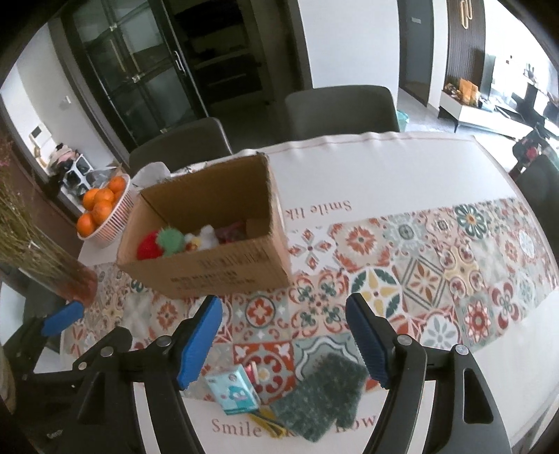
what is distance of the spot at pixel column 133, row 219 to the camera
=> 28.6 cm
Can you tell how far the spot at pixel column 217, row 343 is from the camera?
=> 30.5 cm
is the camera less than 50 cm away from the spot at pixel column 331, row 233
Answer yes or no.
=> Yes
